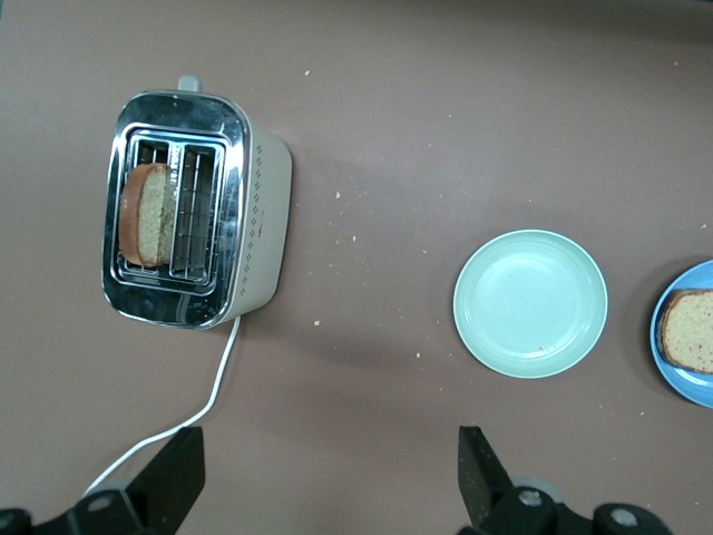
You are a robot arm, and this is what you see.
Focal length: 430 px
By my estimate, the slice seen at <686, 320> is 541mm from the camera.
The real width of the toaster is roughly 210mm.
The segment joining the slice seen at <686, 320> and the toaster seen at <231, 167> has a length of 580mm.
The distance from the camera to the toaster is 441mm.
